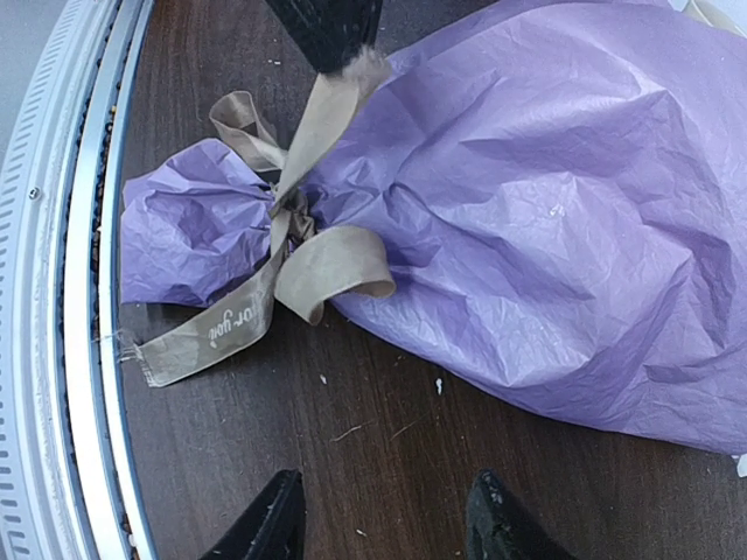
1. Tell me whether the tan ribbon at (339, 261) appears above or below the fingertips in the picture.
The tan ribbon at (339, 261) appears above the fingertips in the picture.
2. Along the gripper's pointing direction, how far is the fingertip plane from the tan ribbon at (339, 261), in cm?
Still 7.7 cm.
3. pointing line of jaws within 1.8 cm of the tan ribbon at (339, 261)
No.
